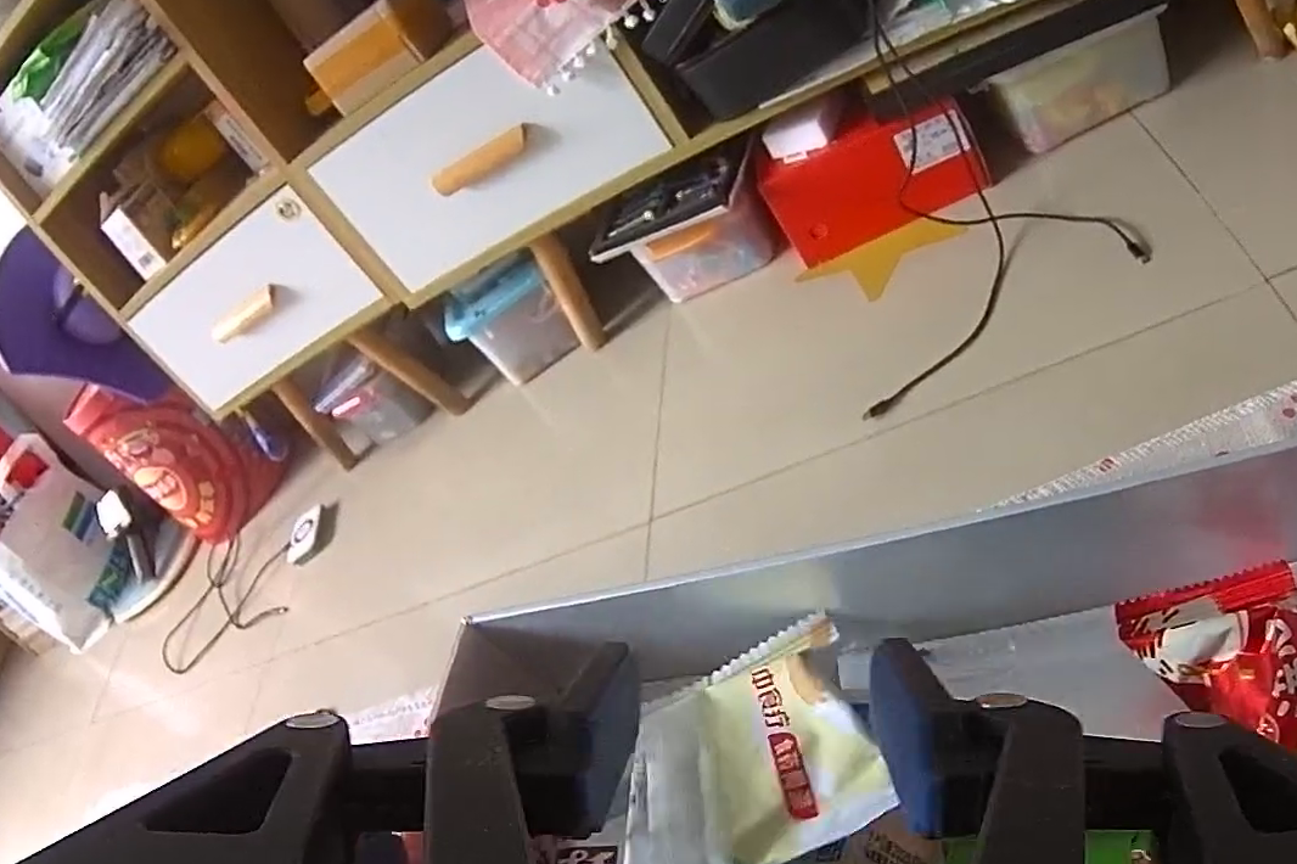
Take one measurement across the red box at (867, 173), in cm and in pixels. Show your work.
Real size ≈ 22.4 cm
Endpoints: (772, 212), (971, 131)
Size in the image = √((971 − 772)² + (212 − 131)²) = 215 px
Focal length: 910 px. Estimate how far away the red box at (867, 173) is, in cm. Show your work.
Depth = focal length × real size / size in the image = 910 × 22.4 / 215 = 94.8 cm
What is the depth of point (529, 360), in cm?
110.9
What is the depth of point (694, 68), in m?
0.812
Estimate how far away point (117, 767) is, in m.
1.087
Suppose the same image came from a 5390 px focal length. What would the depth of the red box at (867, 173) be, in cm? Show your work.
Depth = focal length × real size / size in the image = 5390 × 22.4 / 215 = 561.6 cm
